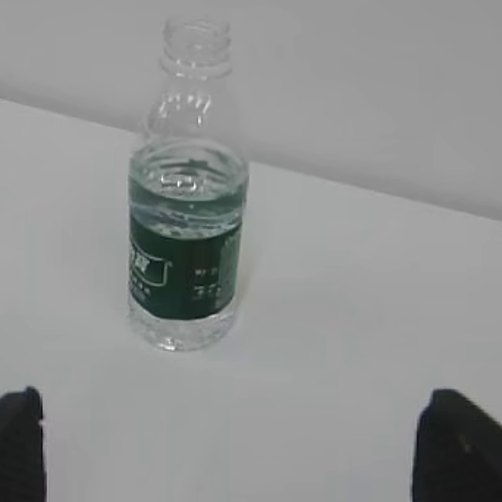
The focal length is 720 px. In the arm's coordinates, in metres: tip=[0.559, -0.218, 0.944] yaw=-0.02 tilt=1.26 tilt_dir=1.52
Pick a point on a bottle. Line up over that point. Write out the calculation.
Bottle: at (190, 171)
Where the gripper would land: below the picture
Gap right in the picture ≈ -0.003 m
Gap up in the picture ≈ 0.206 m
Picture right, in the arm's axes = (cos(yaw), sin(yaw)) = (cos(-0.02), sin(-0.02)) = (1.000, -0.020)
Picture up, in the arm's axes = (-sin(yaw), cos(yaw)) = (0.020, 1.000)
Move = gap right · picture right + gap up · picture up = -0.003 · (1.000, -0.020) + 0.206 · (0.020, 1.000) = (0.001, 0.206) m
Goal = tip + move = (0.559, -0.218) + (0.001, 0.206) = (0.560, -0.012) m
Distance to move = √(0.001² + 0.206²) = 0.206 m
Already lined up (within 0.02 m)? 0.206 ≥ 0.02, so no
